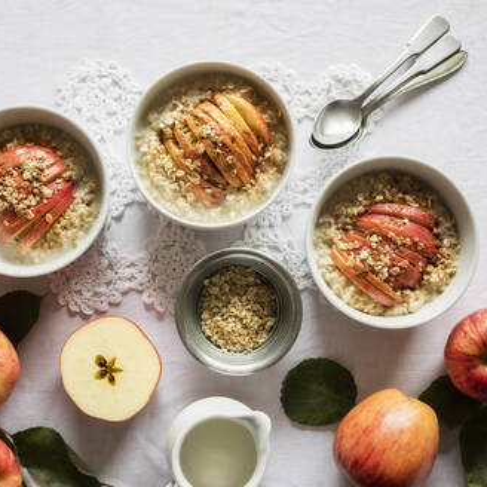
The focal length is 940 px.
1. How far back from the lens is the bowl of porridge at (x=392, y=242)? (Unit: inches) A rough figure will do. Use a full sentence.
Seen from the camera, the bowl of porridge at (x=392, y=242) lies at a depth of 27 inches.
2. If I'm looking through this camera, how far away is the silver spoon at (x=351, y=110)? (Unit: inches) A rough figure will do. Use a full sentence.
The distance from the camera to the silver spoon at (x=351, y=110) is 29 inches.
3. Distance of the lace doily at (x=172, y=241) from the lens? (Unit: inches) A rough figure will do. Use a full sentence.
Seen from the camera, the lace doily at (x=172, y=241) lies at a depth of 29 inches.
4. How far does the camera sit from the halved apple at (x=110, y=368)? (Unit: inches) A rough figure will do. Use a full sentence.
The camera is separated from the halved apple at (x=110, y=368) by 27 inches.
